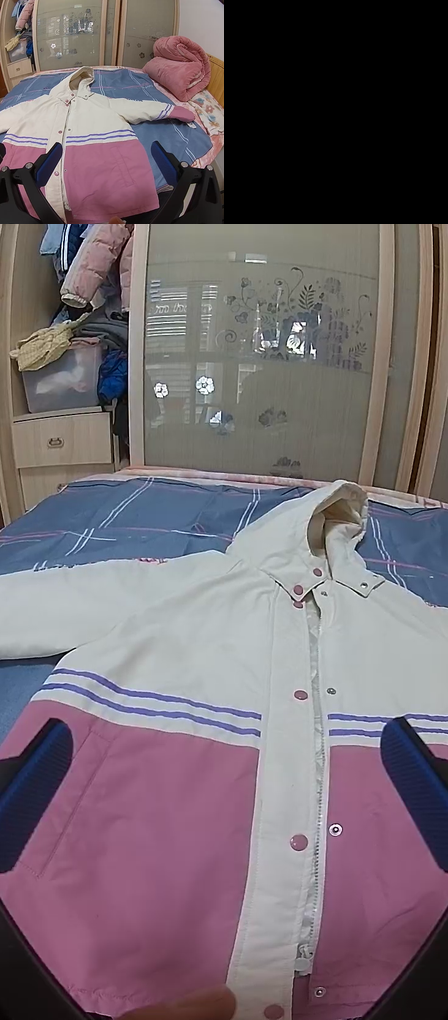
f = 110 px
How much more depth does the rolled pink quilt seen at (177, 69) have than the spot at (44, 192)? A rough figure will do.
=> 447 mm
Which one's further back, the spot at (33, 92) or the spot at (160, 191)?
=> the spot at (33, 92)
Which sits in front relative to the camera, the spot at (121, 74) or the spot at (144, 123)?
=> the spot at (144, 123)
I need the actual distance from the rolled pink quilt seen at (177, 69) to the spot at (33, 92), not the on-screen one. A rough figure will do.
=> 1031 mm
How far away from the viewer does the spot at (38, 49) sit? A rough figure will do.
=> 785 mm
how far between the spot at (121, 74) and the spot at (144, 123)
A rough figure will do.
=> 595 mm
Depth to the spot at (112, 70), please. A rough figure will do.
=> 981 mm
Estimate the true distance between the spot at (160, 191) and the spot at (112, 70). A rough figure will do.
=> 1001 mm
